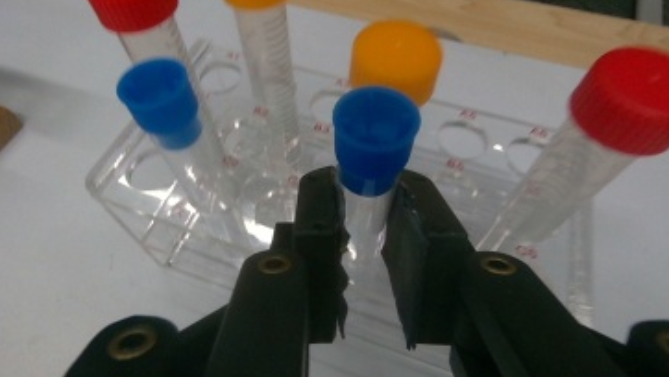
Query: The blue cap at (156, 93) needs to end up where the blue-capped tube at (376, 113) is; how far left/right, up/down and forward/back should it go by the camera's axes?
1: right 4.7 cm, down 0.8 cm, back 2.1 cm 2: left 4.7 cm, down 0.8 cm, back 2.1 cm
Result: 1
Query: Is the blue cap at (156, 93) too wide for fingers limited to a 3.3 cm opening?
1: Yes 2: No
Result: 2
